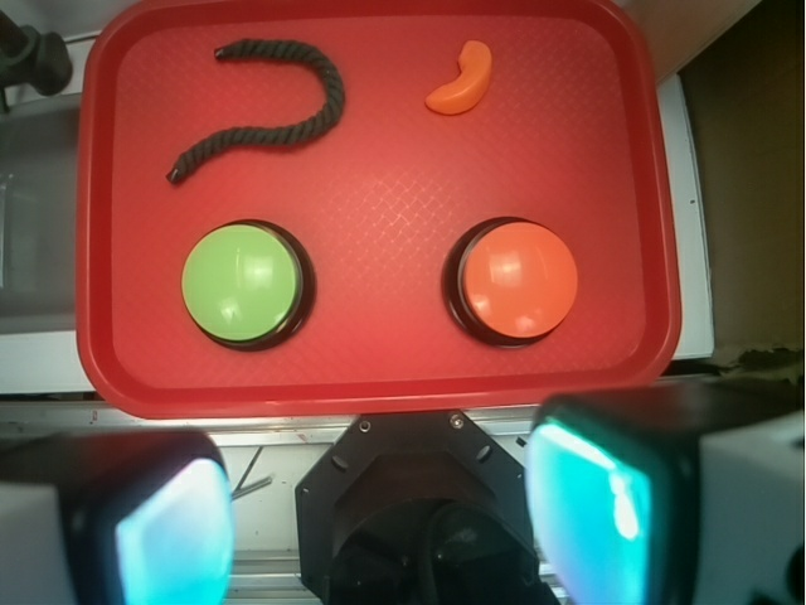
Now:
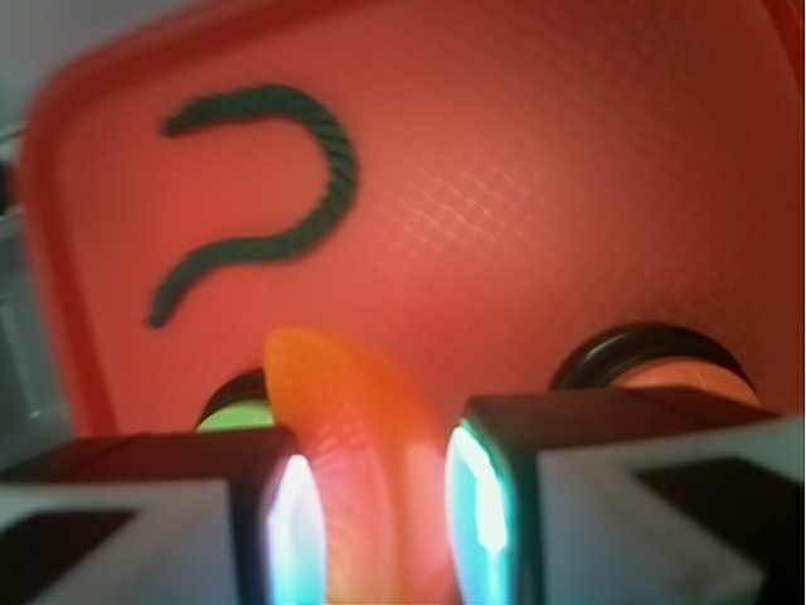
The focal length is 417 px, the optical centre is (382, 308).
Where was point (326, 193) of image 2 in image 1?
[324, 109]
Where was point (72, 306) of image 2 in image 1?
[103, 162]
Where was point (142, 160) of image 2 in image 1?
[192, 71]
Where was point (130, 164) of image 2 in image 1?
[181, 72]
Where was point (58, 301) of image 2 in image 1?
[94, 155]
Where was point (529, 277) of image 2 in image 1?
[445, 183]
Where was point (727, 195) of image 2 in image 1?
[566, 153]
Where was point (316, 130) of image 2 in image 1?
[322, 73]
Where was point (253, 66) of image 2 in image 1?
[287, 29]
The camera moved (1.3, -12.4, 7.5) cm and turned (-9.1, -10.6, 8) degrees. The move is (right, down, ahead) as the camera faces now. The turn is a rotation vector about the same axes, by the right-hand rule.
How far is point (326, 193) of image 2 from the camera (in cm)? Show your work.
In image 1: (324, 109)
Lens distortion: small
Without the rotation = (324, 109) rotated by (9.1, 10.6, -8) degrees = (366, 30)
Disparity in y = 30 - 193 = -163 px
Pixels from centre = 30 - 308 = -278 px
Depth = (focal length * move down - pixels from centre * move ahead) / disparity = (417 * (-12.4) - (-278) * 7.5) / (-163) = (-5170.8 - (-2085)) / (-163) = -3085.8 / (-163) = 18.9 cm
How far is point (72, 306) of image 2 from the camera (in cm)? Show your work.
In image 1: (103, 162)
Lens distortion: too large to triangulate
Depth ≈ 22.3 cm
